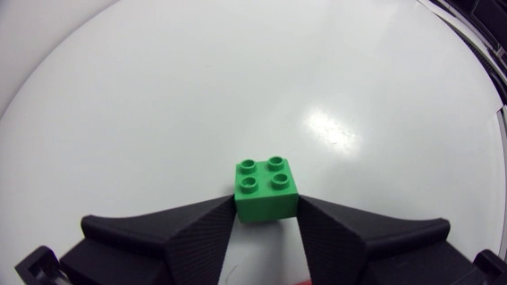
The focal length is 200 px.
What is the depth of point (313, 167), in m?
0.140
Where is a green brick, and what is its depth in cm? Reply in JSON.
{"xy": [266, 190], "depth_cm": 9.8}
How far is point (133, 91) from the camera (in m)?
0.162
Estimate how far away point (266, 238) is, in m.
0.117
